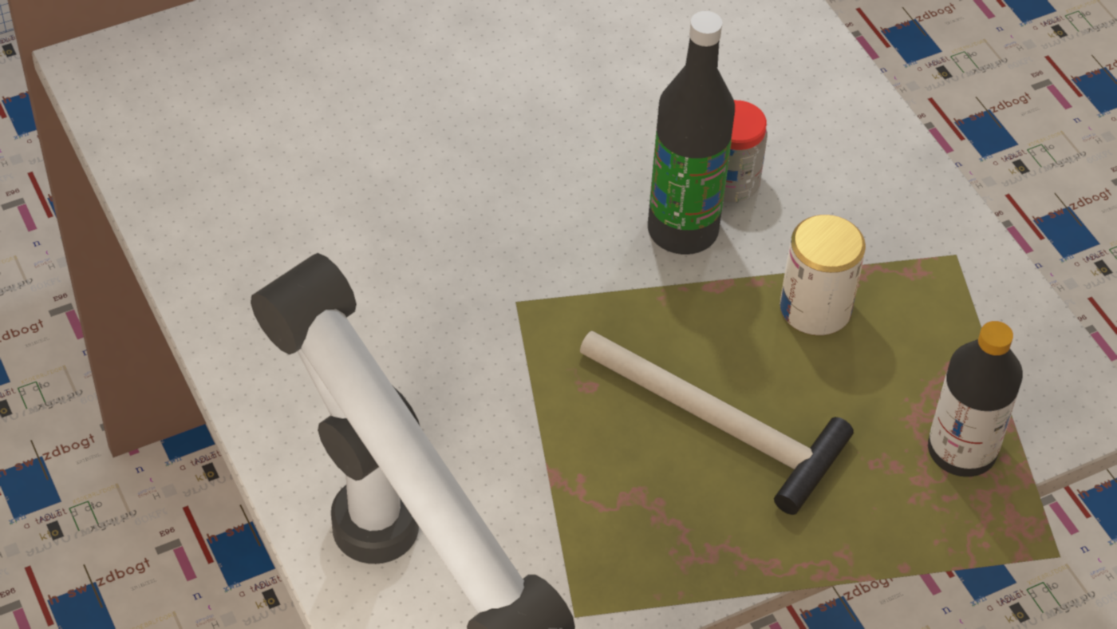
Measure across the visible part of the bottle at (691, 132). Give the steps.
True span ~ 7.3 cm
Opposite edges: (657, 128), (730, 137)
Span in the image = sqrt((730 - 657)**2 + (137 - 128)**2) = 74 px
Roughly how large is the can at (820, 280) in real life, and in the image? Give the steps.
True span ~ 12.5 cm
Opposite edges: (810, 334), (833, 216)
Span in the image = sqrt((833 - 810)**2 + (334 - 216)**2) = 120 px
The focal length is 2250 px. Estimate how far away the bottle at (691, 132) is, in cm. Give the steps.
Depth = focal length * true span / span in the image = 2250 * 7.3 / 74 = 222.0 cm
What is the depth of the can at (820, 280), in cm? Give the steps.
Depth = focal length * true span / span in the image = 2250 * 12.5 / 120 = 234.4 cm
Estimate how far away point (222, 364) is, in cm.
224.6
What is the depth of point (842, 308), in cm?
226.0
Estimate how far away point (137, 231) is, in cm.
234.9
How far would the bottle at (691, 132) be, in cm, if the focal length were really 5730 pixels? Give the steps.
Depth = focal length * true span / span in the image = 5730 * 7.3 / 74 = 565.3 cm
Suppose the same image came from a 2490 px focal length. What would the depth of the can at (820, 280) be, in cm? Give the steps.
Depth = focal length * true span / span in the image = 2490 * 12.5 / 120 = 259.4 cm
